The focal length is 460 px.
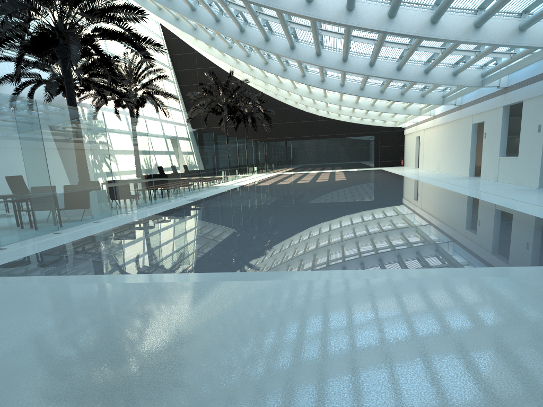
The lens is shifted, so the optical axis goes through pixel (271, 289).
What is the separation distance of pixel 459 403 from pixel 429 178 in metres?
20.9

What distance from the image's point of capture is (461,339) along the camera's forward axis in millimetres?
3173

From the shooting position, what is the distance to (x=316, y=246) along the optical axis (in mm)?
6979

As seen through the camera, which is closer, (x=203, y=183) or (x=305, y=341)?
(x=305, y=341)

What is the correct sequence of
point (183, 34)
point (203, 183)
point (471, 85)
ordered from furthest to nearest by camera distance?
1. point (183, 34)
2. point (203, 183)
3. point (471, 85)

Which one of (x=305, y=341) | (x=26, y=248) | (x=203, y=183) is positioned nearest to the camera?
(x=305, y=341)

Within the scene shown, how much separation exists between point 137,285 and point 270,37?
1458 cm

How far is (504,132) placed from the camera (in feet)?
54.6

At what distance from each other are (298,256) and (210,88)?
86.4 feet

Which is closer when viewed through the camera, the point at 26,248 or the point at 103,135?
the point at 26,248

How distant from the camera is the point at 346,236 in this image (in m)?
7.70

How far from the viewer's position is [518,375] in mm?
2628

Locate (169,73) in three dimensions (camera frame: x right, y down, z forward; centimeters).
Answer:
(-865, -1828, 3918)

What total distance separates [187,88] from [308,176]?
16837 millimetres

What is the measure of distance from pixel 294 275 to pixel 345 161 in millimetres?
36640

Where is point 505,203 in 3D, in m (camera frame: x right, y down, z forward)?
(5.45, -2.00, 10.77)

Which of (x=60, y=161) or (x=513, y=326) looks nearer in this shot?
(x=513, y=326)

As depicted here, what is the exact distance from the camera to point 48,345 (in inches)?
137

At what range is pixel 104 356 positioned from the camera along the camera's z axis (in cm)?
321

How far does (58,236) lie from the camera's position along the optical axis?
932cm

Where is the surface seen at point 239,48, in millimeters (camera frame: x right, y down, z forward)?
(-1548, -11633, 22304)

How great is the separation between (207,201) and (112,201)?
4104mm

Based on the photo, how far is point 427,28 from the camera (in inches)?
413
